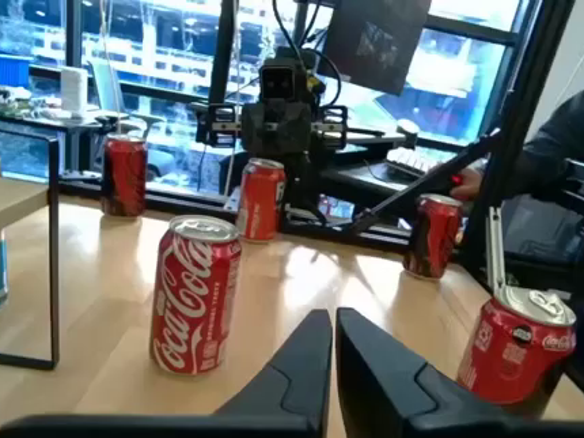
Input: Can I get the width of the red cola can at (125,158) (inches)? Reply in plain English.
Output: Approximately 2.3 inches.
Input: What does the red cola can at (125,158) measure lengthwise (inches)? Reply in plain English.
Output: It's about 4.7 inches long.
